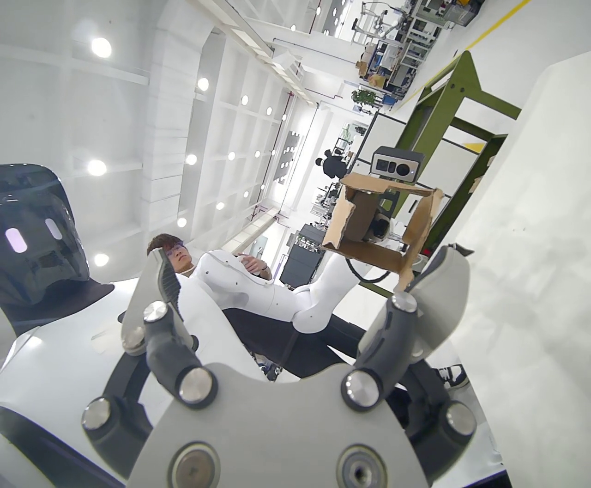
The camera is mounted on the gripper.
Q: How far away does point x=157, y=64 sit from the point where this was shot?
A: About 13.3ft
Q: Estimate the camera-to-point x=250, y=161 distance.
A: About 24.0ft
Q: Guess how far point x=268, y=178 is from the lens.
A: About 24.3ft
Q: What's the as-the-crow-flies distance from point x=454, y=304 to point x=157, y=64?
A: About 18.8ft
